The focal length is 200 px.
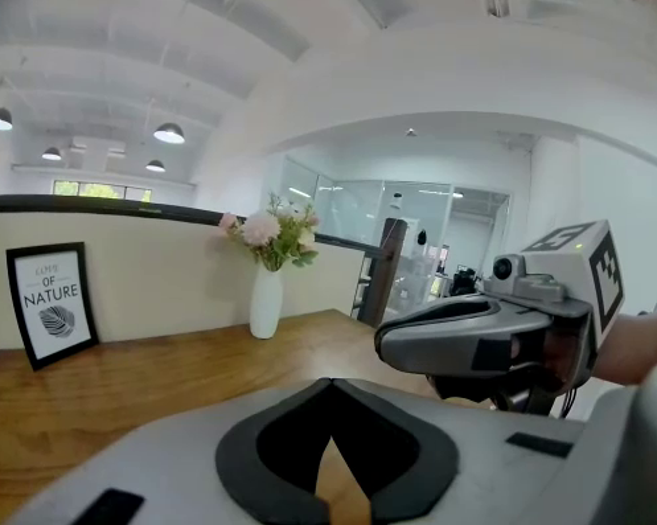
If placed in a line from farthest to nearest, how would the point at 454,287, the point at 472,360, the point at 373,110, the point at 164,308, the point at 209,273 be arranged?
the point at 454,287, the point at 373,110, the point at 209,273, the point at 164,308, the point at 472,360

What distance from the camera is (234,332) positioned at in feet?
1.51

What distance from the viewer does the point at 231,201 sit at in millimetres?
3440

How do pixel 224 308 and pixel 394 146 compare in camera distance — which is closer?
pixel 224 308

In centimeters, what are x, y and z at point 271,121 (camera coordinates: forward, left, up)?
(268.6, 85.5, 217.0)

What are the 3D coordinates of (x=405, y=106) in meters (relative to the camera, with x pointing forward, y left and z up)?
(1.409, -0.633, 1.324)

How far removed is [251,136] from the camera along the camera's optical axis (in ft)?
9.87

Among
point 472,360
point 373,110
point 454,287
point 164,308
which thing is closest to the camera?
point 472,360

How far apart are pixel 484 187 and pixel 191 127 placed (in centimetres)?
590.2

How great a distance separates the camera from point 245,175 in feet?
10.72

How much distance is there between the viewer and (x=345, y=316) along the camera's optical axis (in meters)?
0.73

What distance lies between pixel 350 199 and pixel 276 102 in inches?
86.43

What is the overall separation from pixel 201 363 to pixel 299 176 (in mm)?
3927

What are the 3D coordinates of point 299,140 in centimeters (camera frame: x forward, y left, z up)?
(238.0, 37.1, 157.2)

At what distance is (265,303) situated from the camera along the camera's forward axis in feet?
1.47

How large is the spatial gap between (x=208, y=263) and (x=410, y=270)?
3.30m

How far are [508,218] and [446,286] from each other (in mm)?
2019

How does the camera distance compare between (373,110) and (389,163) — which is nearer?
(373,110)

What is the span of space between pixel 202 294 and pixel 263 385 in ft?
0.89

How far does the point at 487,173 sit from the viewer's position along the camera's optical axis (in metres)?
2.43

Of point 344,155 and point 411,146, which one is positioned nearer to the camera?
point 411,146

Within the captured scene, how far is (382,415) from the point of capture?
0.198 ft

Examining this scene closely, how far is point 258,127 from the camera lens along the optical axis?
9.508ft
